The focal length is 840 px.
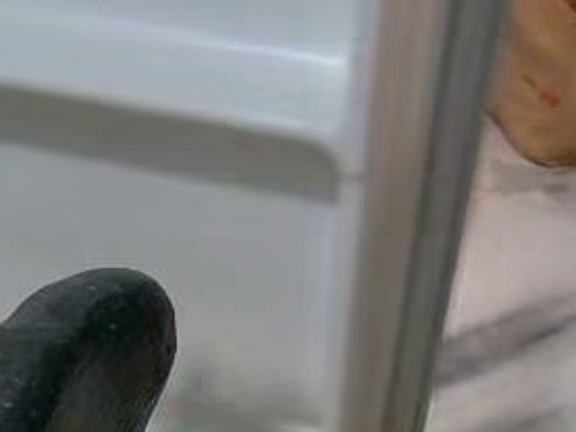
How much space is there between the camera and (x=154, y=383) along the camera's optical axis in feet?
0.34

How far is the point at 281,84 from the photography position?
17.10 inches

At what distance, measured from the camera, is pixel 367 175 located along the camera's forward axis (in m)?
0.43

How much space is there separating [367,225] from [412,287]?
0.09 metres

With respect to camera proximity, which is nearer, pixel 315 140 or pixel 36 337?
pixel 36 337

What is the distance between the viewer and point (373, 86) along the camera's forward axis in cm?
40.6

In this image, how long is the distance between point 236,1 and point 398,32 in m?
0.09

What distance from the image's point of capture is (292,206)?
1.565 ft

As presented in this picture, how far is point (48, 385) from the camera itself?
7.1cm

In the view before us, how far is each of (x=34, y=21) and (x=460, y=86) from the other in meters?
0.23

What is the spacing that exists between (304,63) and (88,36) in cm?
11.6

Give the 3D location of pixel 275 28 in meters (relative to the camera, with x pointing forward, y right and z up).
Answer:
(0.440, -0.005, 0.096)

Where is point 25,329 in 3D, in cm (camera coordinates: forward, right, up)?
(8.3, -2.5, -1.1)

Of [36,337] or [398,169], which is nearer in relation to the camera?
[36,337]

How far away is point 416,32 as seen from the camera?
410 mm

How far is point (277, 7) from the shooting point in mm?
434
